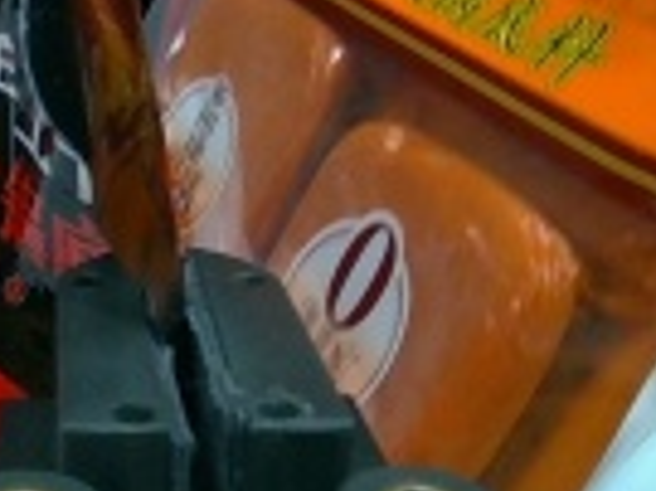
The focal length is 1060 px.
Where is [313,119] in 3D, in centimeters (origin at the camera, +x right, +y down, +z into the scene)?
(-0.4, -2.3, 20.0)

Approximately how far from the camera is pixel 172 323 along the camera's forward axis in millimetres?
96

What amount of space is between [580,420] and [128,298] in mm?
78

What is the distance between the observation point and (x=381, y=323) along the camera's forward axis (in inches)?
6.67

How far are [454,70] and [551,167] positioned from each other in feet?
0.093

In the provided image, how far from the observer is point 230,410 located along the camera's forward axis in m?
0.078

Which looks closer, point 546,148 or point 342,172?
point 546,148

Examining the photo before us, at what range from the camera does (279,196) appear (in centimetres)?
20.1

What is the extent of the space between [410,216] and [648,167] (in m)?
0.036

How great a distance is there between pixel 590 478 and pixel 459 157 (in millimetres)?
50

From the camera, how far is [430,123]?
0.179 metres

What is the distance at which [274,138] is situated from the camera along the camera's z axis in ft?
0.677

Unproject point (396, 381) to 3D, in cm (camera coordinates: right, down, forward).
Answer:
(0.9, 2.0, 16.3)

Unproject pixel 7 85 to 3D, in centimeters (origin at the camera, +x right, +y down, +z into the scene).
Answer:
(-3.3, -1.7, 10.6)

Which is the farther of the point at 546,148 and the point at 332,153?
the point at 332,153

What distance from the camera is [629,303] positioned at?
14.8 centimetres

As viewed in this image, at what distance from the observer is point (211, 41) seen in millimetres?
232

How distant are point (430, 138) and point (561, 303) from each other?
0.040m

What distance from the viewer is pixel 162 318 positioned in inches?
3.77
